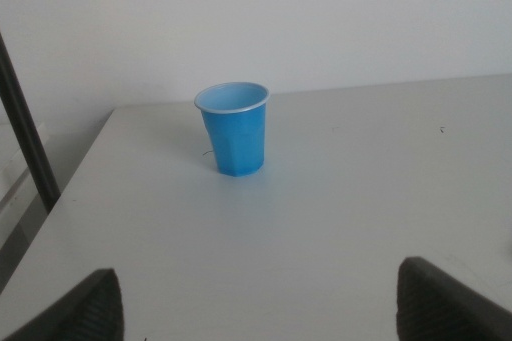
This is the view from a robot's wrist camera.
**Does the cup appear on the right-hand side relative to the gripper? Return a boolean.**
False

**How far do the fingertips need to slide left or right to match up with the dark rod in metres? Tell me briefly.**
Maybe 0.221 m left.

**distance from camera to the cup in metres? Tell me briefly.**
The camera is 0.415 m from the cup.

